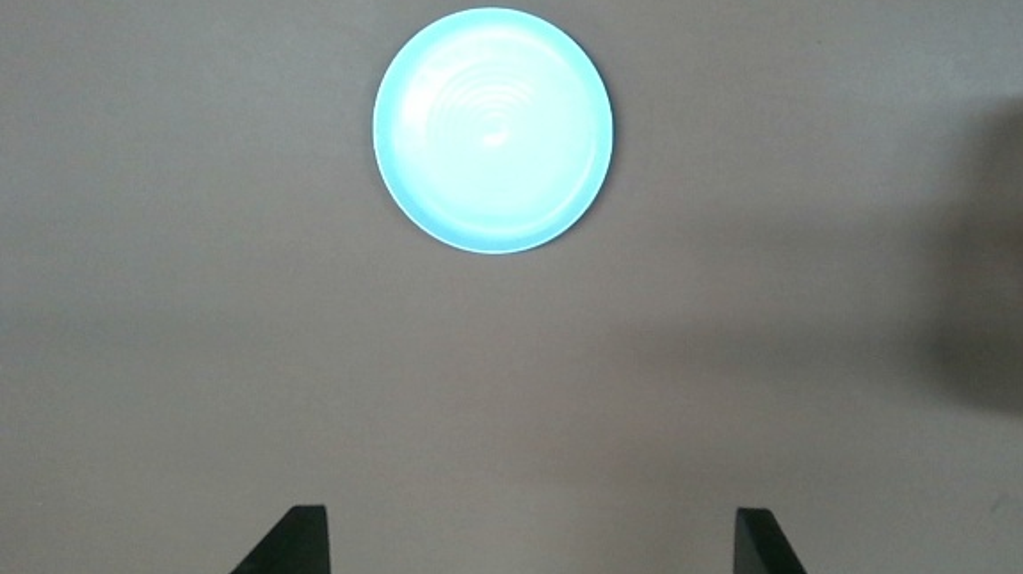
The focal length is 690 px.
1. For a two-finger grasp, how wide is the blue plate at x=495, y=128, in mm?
Just about 188 mm.
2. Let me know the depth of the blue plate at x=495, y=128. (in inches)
It's 21.5 in away.
